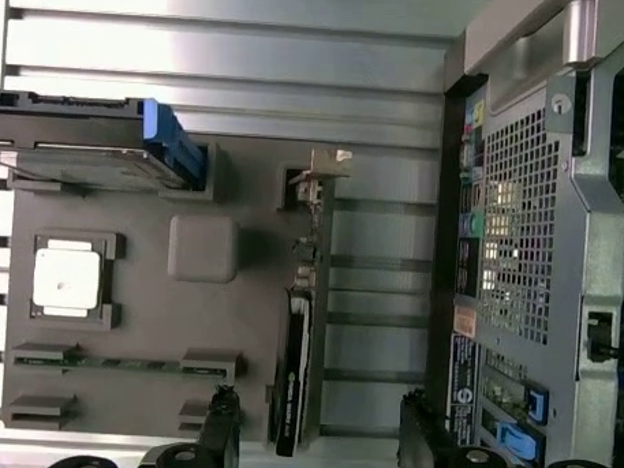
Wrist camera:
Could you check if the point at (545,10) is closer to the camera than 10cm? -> No.
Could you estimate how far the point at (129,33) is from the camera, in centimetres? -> Its depth is about 37.5cm.
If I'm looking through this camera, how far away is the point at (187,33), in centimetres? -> Depth: 37.7cm.
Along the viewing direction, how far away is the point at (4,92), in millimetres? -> Around 217mm.
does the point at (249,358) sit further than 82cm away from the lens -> No.
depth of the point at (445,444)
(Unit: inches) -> Roughly 4.4in from the viewpoint.
